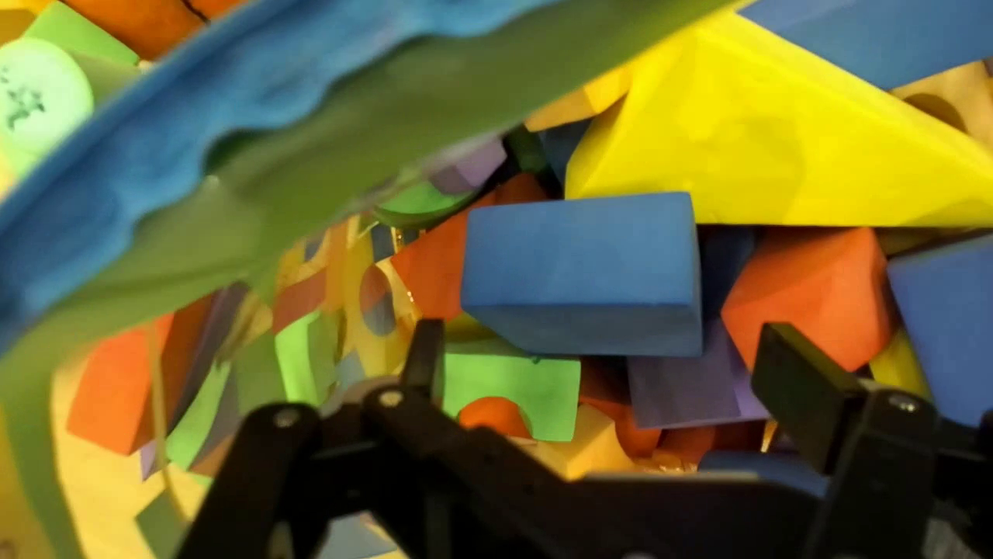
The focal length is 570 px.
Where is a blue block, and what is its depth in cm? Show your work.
Position in the image: (581, 253)
Edge pixels: (462, 274), (700, 274)
Span in pixels = 700 - 462 = 238 px
True span ≈ 7.7 cm
Depth = focal length * true span / span in pixels = 570 * 7.7 / 238 = 18.4 cm
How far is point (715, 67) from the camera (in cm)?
16.7
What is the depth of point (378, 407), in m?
0.109
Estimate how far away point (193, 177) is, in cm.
6.7
